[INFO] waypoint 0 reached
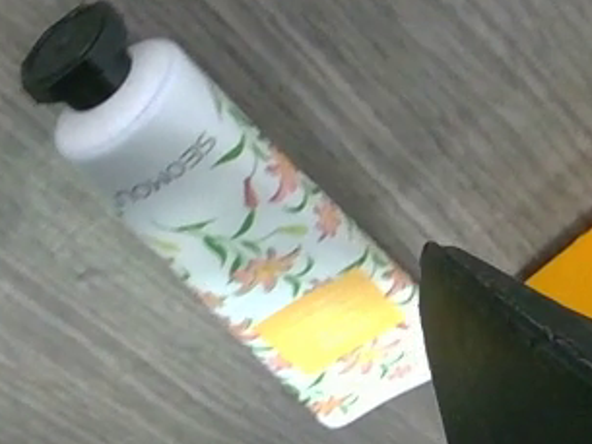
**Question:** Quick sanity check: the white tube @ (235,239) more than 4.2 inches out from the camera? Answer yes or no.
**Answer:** Yes

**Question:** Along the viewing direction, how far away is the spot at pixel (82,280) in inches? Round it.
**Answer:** The picture puts the spot at pixel (82,280) at a depth of 6 inches.

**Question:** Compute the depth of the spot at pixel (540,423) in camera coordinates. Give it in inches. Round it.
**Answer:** Seen from the camera, the spot at pixel (540,423) lies at a depth of 4 inches.

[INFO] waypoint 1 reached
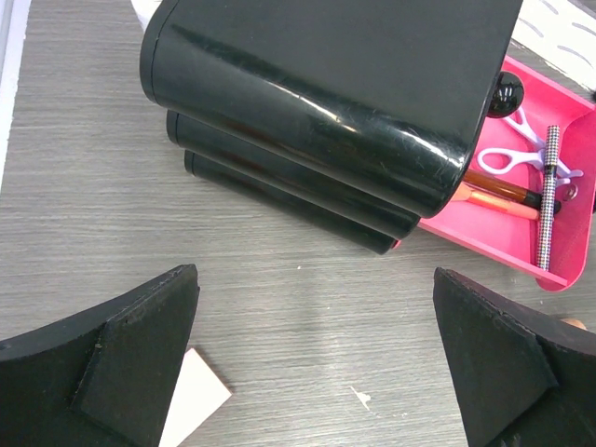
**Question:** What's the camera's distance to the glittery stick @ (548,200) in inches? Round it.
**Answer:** The depth of the glittery stick @ (548,200) is 13 inches.

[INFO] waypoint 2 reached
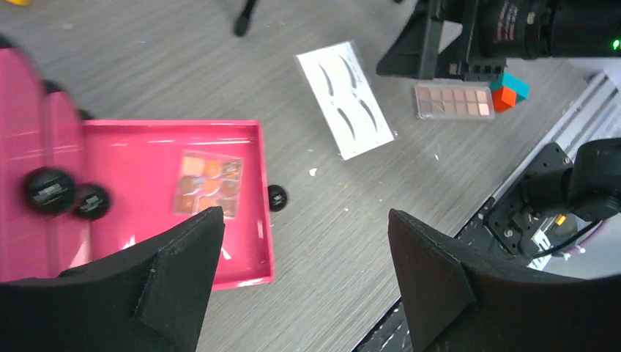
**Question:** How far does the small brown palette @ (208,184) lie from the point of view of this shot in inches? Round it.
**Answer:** The small brown palette @ (208,184) lies at roughly 13 inches from the camera.

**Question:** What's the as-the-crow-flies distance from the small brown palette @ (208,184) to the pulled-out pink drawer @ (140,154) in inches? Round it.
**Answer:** The small brown palette @ (208,184) and the pulled-out pink drawer @ (140,154) sit about 3 inches from each other.

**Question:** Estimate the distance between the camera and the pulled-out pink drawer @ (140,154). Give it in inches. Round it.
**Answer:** In this image, the depth of the pulled-out pink drawer @ (140,154) is roughly 13 inches.

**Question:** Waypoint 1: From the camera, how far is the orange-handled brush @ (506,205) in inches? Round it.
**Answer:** The orange-handled brush @ (506,205) sits 13 inches from the camera.

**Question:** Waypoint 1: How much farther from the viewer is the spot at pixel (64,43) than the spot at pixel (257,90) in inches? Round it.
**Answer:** The spot at pixel (64,43) is more remote from the camera than the spot at pixel (257,90) by 8 inches.

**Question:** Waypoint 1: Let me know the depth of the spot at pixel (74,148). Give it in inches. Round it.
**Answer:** From the lens, the spot at pixel (74,148) is about 16 inches away.

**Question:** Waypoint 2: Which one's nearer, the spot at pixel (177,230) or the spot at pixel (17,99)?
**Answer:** In the comparison between the spot at pixel (177,230) and the spot at pixel (17,99), the closer to the camera is the spot at pixel (177,230).

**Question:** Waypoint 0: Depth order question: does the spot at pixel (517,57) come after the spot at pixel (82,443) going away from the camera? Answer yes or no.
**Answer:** No

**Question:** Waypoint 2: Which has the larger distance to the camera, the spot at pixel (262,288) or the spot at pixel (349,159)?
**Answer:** Comparing how far the spot at pixel (262,288) and the spot at pixel (349,159) are from the camera, the farther is the spot at pixel (349,159).

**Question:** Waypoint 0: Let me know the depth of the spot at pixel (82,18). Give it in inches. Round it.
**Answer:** The depth of the spot at pixel (82,18) is 5 inches.

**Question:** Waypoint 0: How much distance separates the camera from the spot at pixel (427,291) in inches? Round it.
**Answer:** The spot at pixel (427,291) appears at a camera distance of 6 inches.

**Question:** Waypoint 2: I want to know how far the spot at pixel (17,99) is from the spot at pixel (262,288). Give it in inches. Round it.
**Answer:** The estimated distance from the spot at pixel (262,288) to the spot at pixel (17,99) is 11 inches.

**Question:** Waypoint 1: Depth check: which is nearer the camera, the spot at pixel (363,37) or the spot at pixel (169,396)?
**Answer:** Between the spot at pixel (363,37) and the spot at pixel (169,396), the one more in the foreground is the spot at pixel (169,396).

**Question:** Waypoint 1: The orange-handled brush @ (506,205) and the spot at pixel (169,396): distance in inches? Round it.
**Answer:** The 3D distance between the orange-handled brush @ (506,205) and the spot at pixel (169,396) comes to 12 inches.

